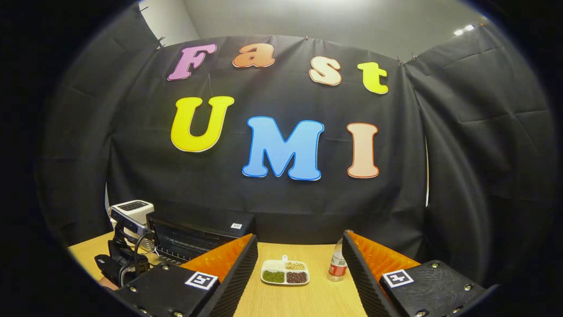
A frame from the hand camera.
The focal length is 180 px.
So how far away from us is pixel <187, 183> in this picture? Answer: 681 millimeters
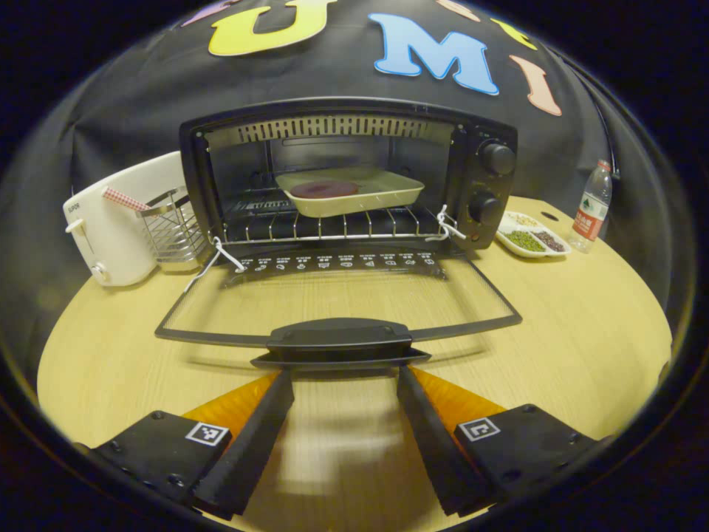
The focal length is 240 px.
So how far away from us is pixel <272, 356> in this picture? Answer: 137 millimeters
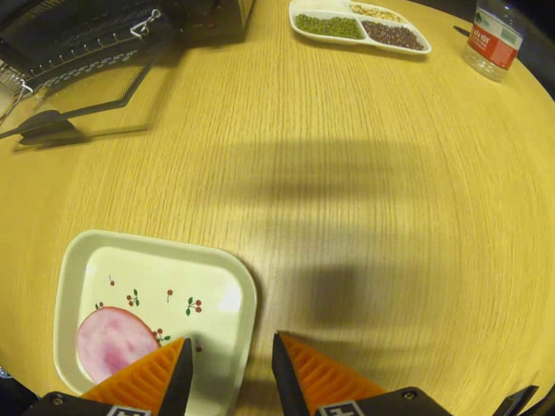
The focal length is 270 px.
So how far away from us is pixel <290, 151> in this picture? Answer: 193 millimeters
